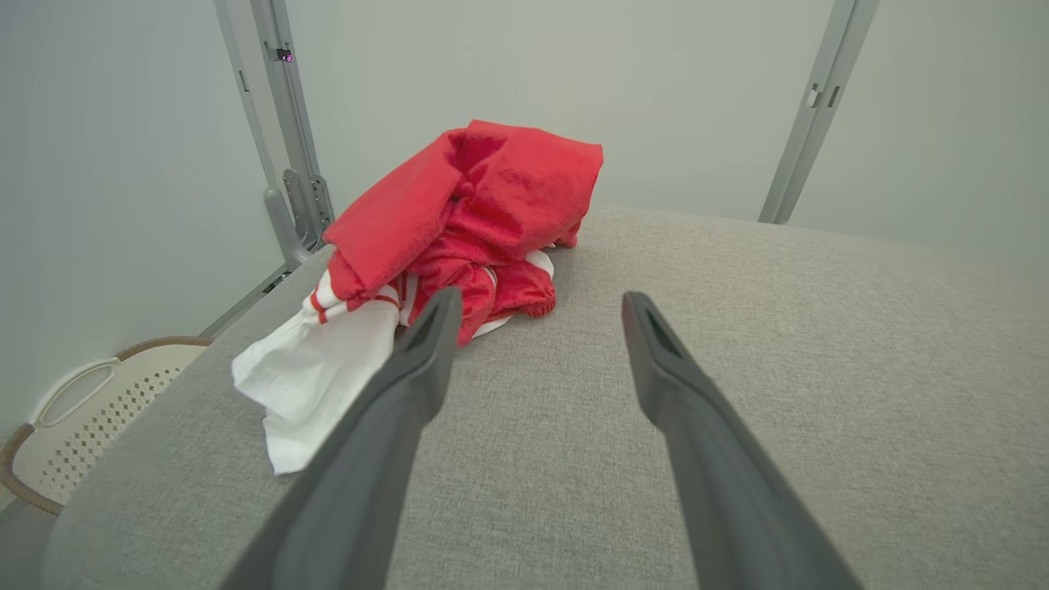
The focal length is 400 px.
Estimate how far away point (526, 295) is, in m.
0.273
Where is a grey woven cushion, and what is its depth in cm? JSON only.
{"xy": [869, 342], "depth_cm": 28.0}
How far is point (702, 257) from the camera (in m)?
0.373
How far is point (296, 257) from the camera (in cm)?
82.2
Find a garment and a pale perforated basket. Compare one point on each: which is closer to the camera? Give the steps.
Garment: at (482, 201), depth ≈ 25.3 cm
Pale perforated basket: at (136, 374), depth ≈ 53.7 cm
Depths: 25.3 < 53.7
Closer: garment
